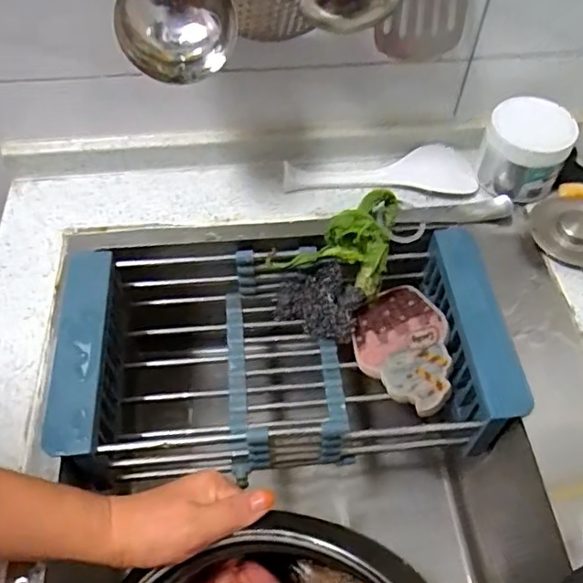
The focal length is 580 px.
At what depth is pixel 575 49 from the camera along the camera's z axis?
1.808ft

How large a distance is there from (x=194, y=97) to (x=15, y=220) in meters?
0.21

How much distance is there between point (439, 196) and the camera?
580 millimetres

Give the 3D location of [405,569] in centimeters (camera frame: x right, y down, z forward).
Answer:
(7.2, 17.5, 36.3)

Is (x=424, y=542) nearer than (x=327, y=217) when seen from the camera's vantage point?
No

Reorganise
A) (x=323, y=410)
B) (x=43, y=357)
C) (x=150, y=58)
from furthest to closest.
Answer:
(x=323, y=410), (x=43, y=357), (x=150, y=58)

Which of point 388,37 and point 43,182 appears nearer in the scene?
point 388,37

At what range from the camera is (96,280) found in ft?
1.72

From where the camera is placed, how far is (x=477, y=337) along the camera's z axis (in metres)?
0.50

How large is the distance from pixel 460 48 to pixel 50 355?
1.451 feet

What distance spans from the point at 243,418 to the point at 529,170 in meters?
0.35

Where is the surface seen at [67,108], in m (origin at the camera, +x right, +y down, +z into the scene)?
(-0.212, -0.173, 0.545)

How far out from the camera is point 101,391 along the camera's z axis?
1.558 ft

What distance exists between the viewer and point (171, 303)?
0.60 m

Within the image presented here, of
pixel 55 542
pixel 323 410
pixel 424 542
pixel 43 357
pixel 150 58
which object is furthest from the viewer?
pixel 424 542

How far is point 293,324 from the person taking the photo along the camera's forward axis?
22.84 inches

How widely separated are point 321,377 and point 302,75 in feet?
0.94

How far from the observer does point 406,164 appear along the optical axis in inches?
23.20

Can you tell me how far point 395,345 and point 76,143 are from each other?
368 mm

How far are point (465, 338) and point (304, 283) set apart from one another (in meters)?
0.16

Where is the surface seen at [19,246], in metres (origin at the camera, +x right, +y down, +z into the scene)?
(-0.255, -0.042, 0.540)

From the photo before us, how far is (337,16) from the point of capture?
0.44m

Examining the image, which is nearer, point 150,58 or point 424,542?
point 150,58
